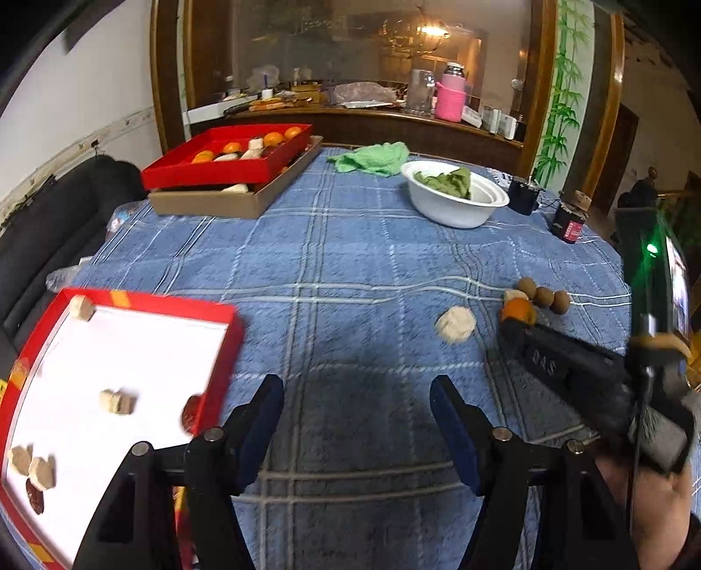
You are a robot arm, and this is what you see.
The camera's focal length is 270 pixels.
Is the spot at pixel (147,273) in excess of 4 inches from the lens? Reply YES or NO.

YES

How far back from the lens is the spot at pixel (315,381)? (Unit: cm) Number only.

17.1

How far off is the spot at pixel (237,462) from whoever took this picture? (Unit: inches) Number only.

2.5

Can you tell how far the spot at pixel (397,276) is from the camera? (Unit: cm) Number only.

24.6

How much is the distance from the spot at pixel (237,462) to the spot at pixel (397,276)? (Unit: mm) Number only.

211

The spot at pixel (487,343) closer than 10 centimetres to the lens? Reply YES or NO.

NO

